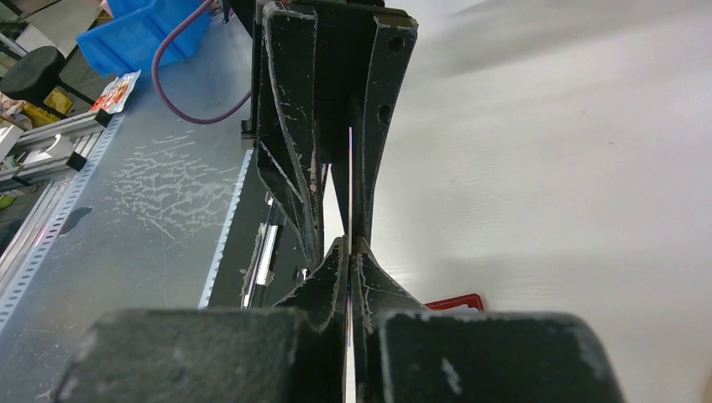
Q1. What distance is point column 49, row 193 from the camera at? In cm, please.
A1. 65.8 cm.

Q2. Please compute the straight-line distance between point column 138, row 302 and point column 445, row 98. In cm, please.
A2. 43.4 cm.

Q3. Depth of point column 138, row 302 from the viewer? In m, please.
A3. 0.427 m.

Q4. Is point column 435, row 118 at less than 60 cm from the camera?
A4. Yes.

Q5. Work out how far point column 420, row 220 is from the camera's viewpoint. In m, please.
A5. 0.350 m.

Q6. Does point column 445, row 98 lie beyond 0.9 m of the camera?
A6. No.

